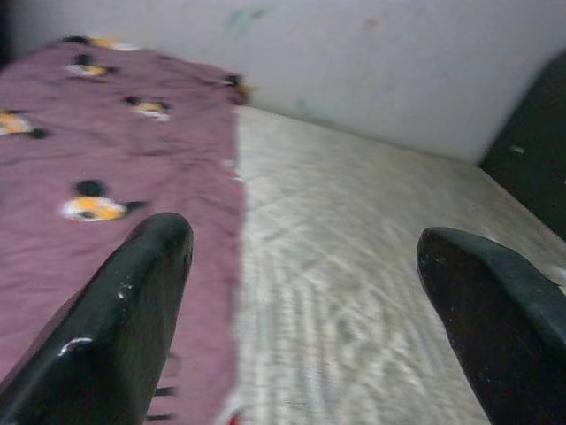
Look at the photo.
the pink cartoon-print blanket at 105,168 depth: 73.8 cm
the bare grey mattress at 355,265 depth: 75.1 cm
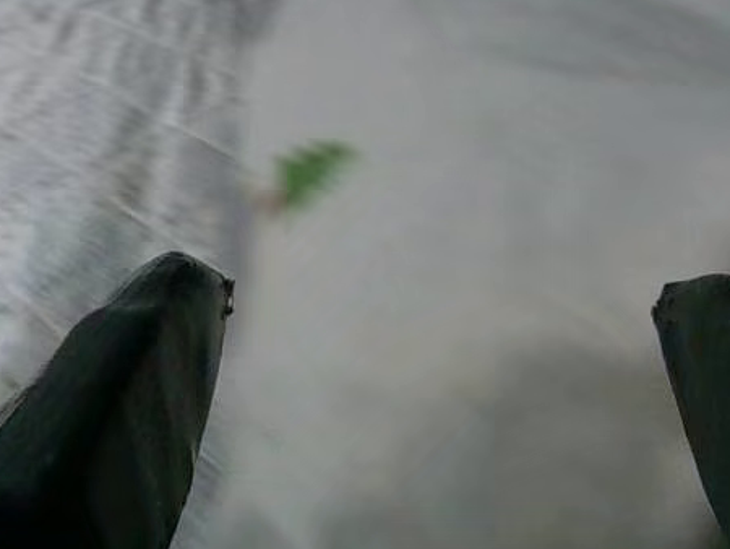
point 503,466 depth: 20.0 cm
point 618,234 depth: 20.1 cm
